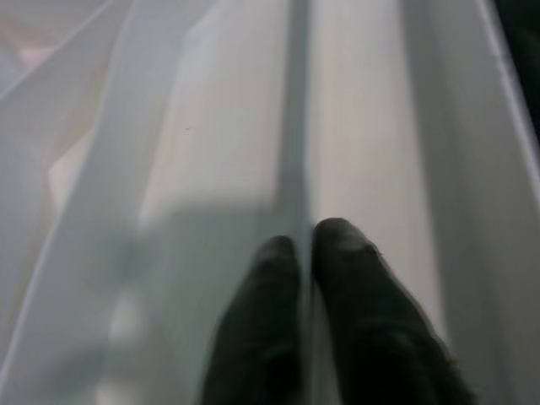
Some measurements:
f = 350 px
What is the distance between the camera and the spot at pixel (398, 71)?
About 14.3 centimeters

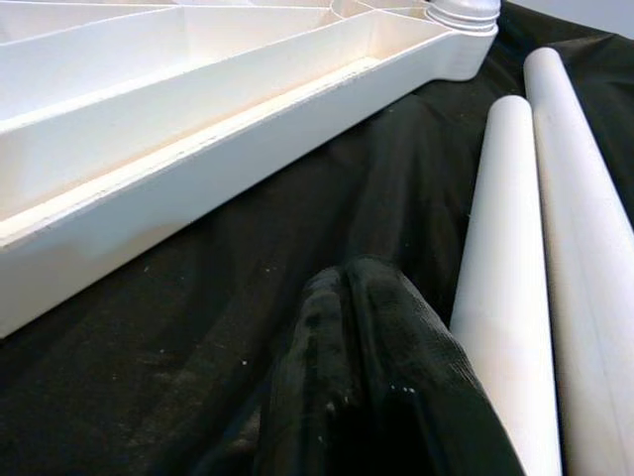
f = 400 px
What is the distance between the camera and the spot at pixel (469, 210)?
About 17.6 centimeters

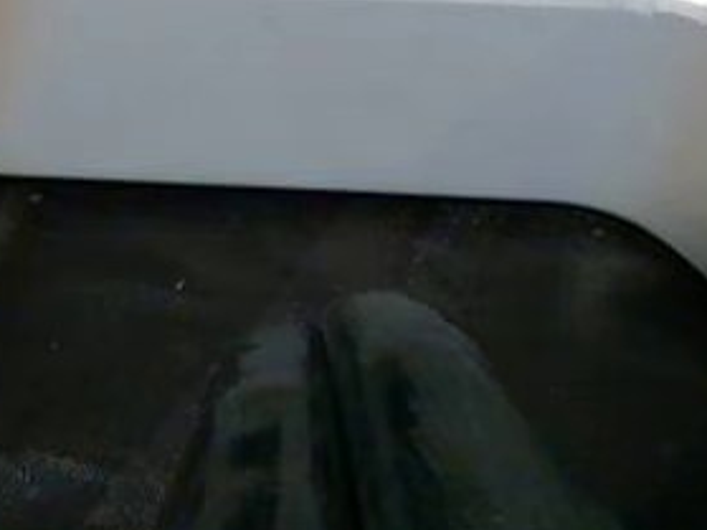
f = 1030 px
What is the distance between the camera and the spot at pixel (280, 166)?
About 16.2 centimeters

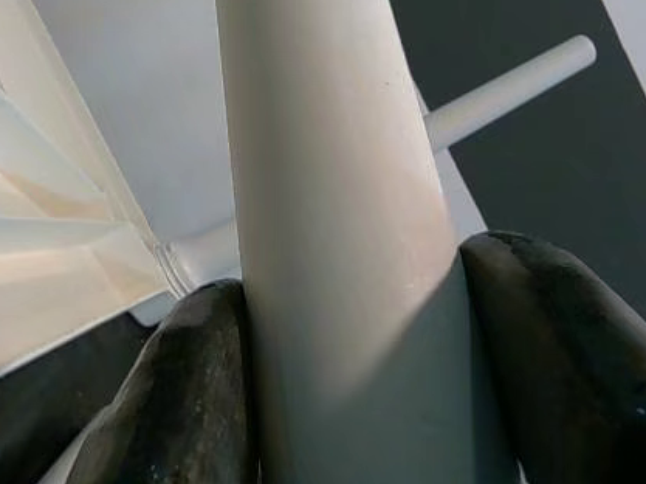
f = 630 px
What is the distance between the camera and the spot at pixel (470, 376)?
About 8.1 centimeters

